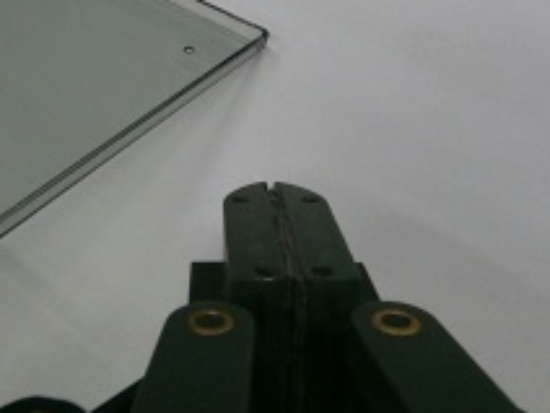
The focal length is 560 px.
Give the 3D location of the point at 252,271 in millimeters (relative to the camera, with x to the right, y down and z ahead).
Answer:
(-3, 9, 79)

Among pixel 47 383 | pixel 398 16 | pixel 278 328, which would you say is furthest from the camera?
pixel 398 16

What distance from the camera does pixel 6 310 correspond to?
12.1 centimetres

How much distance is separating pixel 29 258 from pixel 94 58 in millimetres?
61

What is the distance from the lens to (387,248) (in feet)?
0.416

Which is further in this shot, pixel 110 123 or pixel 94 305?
pixel 110 123

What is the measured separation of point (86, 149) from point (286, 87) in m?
0.054

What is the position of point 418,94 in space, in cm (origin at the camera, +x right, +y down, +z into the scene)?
(3.6, -2.8, 14.6)

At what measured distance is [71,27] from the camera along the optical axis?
16.1cm

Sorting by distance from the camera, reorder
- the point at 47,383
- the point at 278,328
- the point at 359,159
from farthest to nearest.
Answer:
the point at 359,159 → the point at 47,383 → the point at 278,328

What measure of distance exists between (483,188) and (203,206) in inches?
2.54

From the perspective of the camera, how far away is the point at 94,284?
0.123 m

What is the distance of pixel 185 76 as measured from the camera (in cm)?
15.1

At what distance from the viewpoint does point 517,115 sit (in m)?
0.143

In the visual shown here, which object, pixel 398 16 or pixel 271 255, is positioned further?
pixel 398 16

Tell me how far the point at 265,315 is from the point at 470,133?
86 mm

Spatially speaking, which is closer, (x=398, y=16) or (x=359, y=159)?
(x=359, y=159)

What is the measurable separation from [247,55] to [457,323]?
0.086m

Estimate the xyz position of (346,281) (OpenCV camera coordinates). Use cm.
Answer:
(0.9, 1.0, 7.8)

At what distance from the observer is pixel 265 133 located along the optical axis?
0.142 meters

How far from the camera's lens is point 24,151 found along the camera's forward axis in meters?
0.140

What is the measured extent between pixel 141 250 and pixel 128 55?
6.0 centimetres

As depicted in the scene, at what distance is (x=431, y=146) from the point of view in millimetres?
139
